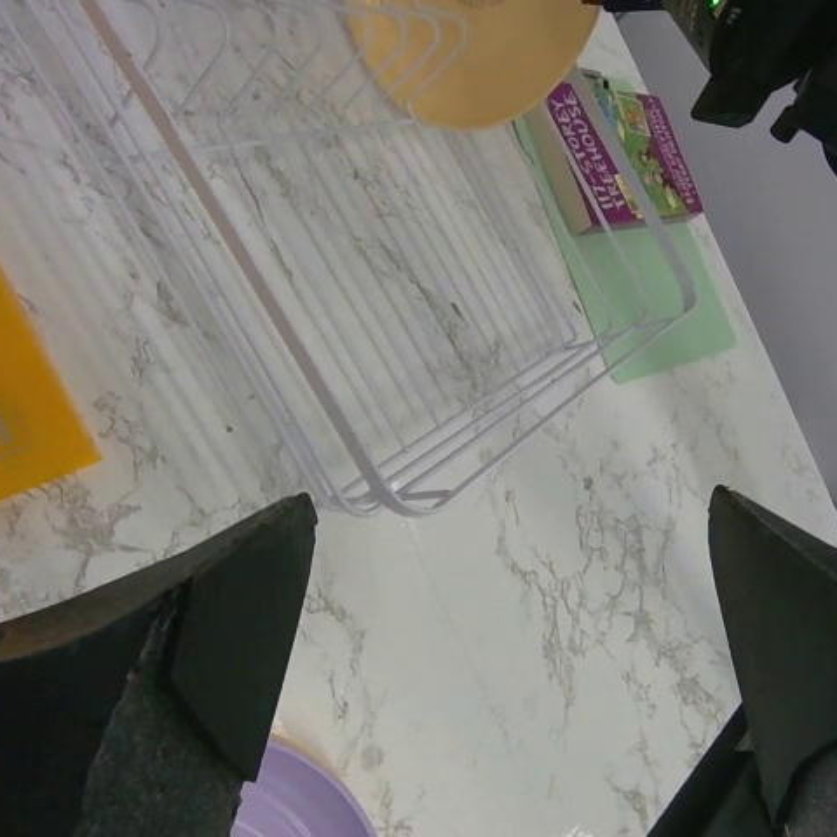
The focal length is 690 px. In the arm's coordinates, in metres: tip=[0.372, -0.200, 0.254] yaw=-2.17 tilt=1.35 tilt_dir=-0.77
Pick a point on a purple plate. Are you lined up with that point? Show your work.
Purple plate: pixel (293, 801)
Going straight down, the gripper lands at: (208, 621)
Error right in the image: about 0.049 m
Error up in the image: about -0.078 m
Image right, in the arm's axes = (cos(yaw), sin(yaw)) = (cos(-2.17), sin(-2.17)) = (-0.564, -0.826)
Image up, in the arm's axes = (-sin(yaw), cos(yaw)) = (0.826, -0.564)
Move = error right * image right + error up * image up = 0.049 * (-0.564, -0.826) + (-0.078) * (0.826, -0.564) = (-0.092, 0.004) m
Target = tip + move = (0.372, -0.200) + (-0.092, 0.004) = (0.280, -0.196) m
Distance to move = sqrt((-0.092)^2 + 0.004^2) = 0.092 m
Lined up (within 0.02 m)? 0.092 >= 0.02, so no
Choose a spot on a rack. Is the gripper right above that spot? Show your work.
Rack: pixel (363, 262)
Going straight down, the gripper lands at: (208, 621)
Error right in the image: about 0.056 m
Error up in the image: about 0.230 m
Image right, in the arm's axes = (cos(yaw), sin(yaw)) = (cos(-2.17), sin(-2.17)) = (-0.564, -0.826)
Image up, in the arm's axes = (-sin(yaw), cos(yaw)) = (0.826, -0.564)
Move = error right * image right + error up * image up = 0.056 * (-0.564, -0.826) + 0.230 * (0.826, -0.564) = (0.158, -0.176) m
Target = tip + move = (0.372, -0.200) + (0.158, -0.176) = (0.530, -0.376) m
Distance to move = sqrt(0.158^2 + (-0.176)^2) = 0.237 m
Lined up (within 0.02 m)? 0.237 >= 0.02, so no
